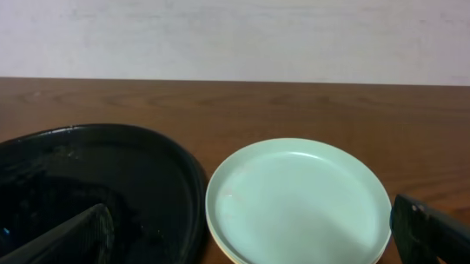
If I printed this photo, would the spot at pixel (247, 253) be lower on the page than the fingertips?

yep

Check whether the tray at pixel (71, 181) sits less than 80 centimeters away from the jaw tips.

yep

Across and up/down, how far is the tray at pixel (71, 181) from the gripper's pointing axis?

21.7 centimeters left, 14.5 centimeters down

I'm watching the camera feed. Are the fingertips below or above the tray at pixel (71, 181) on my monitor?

below

